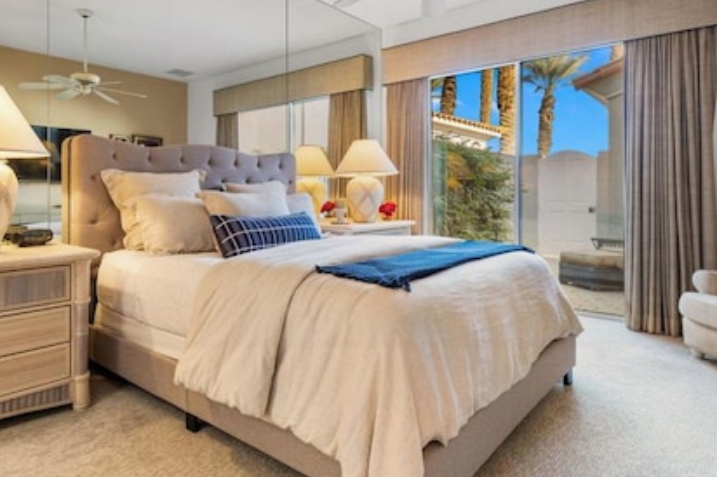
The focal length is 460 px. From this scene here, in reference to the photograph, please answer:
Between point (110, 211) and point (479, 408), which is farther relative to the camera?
point (110, 211)

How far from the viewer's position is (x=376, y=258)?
2.13 meters

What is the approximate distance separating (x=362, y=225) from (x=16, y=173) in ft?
8.92

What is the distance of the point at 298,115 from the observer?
428 centimetres

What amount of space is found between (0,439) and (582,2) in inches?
192

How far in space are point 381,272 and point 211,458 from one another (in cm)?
105

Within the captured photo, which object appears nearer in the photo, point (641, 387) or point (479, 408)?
point (479, 408)

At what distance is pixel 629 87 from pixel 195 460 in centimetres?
405

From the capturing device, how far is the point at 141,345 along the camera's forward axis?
7.43ft

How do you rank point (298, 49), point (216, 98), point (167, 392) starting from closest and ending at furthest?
point (167, 392) → point (216, 98) → point (298, 49)

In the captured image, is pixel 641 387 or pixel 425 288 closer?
pixel 425 288

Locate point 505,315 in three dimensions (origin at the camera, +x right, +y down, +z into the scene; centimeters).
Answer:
(56, 29, 198)

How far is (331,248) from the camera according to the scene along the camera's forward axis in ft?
7.48

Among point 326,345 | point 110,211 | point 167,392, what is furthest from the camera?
point 110,211

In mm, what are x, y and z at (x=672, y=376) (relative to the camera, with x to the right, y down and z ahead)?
(1782, 774, 3063)

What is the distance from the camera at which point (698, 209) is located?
3758 millimetres

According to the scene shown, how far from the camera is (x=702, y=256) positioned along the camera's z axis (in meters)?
3.76

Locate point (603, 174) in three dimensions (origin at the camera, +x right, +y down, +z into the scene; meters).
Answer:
(2.15, -0.60, 4.46)

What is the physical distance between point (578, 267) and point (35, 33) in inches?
190

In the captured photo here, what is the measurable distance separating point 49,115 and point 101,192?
0.54m

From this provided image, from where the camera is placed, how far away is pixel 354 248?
228cm

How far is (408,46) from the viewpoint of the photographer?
484 centimetres

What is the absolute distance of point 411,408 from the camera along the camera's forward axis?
1.37m
